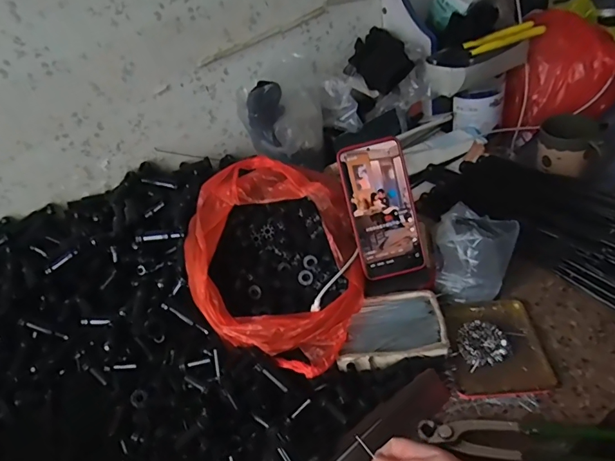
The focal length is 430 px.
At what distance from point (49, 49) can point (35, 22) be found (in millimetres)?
35

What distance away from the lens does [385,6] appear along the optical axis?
2.723 feet

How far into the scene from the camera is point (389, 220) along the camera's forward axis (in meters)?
0.526

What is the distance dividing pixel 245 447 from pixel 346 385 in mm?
125

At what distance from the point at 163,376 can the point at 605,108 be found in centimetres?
89.2

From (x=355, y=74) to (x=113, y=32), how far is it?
1.403 ft

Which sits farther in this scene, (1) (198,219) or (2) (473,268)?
(1) (198,219)

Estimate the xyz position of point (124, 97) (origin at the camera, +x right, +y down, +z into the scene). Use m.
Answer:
(-0.283, -0.206, 0.673)

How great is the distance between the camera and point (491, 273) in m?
0.526

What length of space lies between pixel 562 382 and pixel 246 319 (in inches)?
13.61

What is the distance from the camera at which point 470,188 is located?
0.640 metres

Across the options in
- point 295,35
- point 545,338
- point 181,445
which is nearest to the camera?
point 181,445

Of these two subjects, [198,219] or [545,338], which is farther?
[198,219]

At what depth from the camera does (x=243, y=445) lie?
1.506 ft

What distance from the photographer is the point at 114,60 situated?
641mm

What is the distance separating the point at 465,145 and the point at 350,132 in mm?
204

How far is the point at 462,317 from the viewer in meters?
0.541

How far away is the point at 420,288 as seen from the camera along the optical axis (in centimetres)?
54.3

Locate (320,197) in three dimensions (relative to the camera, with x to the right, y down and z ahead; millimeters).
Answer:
(16, -41, 542)

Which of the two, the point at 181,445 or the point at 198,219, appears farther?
the point at 198,219

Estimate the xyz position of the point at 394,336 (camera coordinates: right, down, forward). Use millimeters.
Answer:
(102, 124, 511)

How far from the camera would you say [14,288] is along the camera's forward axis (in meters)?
0.597

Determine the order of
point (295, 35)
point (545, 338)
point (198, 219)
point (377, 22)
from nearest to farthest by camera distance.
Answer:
point (545, 338), point (198, 219), point (295, 35), point (377, 22)
